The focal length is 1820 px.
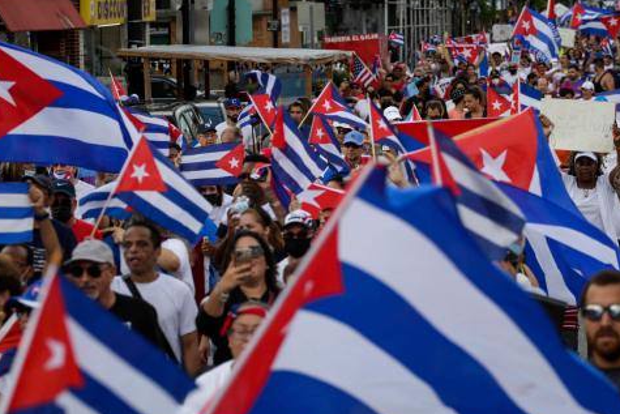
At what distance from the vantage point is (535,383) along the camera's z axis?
5.35 m

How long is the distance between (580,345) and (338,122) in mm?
5627

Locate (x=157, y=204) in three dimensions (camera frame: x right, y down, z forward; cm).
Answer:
(-86, -1, 1020)

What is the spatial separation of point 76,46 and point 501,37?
3381cm

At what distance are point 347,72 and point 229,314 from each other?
29377 mm

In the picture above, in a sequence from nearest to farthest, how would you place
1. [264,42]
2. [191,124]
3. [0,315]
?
[0,315] → [191,124] → [264,42]

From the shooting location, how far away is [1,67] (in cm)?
1060

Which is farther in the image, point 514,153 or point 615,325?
point 514,153

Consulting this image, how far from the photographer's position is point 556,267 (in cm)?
987

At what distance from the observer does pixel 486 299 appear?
5.35 metres

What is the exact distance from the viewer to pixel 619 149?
50.1ft

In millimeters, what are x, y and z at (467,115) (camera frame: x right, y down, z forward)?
(1600, -926, 18385)

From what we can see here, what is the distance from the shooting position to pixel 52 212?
11970 mm

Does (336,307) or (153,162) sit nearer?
(336,307)

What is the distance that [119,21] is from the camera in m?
40.2

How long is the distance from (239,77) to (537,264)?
2493 centimetres

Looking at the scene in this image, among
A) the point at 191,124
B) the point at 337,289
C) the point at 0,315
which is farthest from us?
the point at 191,124

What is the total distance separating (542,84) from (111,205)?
18.0 meters

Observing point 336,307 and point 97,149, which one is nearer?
point 336,307

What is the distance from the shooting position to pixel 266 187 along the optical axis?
15112 millimetres

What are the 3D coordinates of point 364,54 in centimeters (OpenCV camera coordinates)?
(134, -372, 4425)

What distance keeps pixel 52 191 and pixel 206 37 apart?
43.1m

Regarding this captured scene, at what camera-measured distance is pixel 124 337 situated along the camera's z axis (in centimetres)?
522
